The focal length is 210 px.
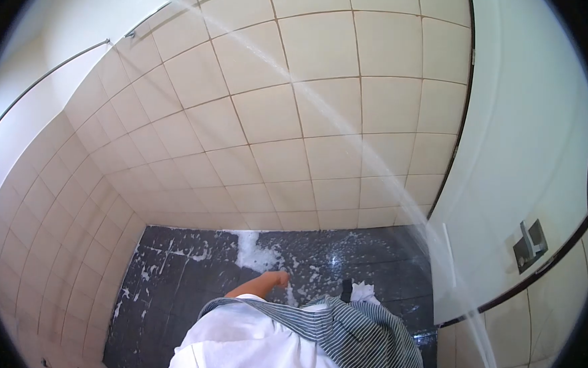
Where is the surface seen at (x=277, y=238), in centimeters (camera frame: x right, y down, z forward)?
(-13.7, 45.3, 169.0)

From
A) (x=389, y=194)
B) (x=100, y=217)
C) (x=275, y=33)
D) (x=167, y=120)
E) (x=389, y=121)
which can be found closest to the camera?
(x=275, y=33)

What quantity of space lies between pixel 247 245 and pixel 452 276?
5.138ft

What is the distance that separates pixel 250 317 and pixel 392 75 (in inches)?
38.55

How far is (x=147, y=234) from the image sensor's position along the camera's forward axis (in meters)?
2.091

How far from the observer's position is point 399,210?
56.22 inches

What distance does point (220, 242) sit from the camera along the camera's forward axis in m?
1.758

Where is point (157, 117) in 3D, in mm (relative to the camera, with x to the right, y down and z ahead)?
(-854, -422, 1041)

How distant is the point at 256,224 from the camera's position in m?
1.726

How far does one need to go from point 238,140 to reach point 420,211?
1373 mm

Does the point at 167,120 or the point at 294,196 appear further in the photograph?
the point at 294,196

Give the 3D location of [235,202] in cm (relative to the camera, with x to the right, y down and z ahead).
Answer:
(-44.5, 14.2, 152.4)

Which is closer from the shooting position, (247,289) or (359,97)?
(247,289)

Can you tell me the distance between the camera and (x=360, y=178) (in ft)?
4.048

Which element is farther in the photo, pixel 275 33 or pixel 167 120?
pixel 167 120

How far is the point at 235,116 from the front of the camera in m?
1.003

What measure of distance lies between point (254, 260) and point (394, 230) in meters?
1.195

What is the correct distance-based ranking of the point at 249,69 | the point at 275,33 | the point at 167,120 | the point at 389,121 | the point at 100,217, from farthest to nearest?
the point at 100,217
the point at 167,120
the point at 389,121
the point at 249,69
the point at 275,33

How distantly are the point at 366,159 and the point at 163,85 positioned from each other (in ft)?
3.987

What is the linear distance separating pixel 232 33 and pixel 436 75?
941mm

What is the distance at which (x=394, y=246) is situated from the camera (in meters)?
1.477

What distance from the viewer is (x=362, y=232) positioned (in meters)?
1.605

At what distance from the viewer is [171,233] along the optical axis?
201.0cm
